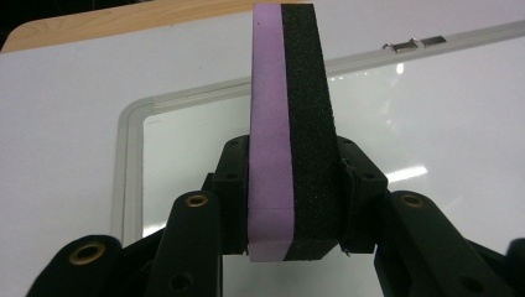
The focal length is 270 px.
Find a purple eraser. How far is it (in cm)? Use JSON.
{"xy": [270, 186], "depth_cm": 7.3}
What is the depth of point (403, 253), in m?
0.057
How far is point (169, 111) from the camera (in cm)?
19.7
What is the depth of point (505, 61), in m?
0.204
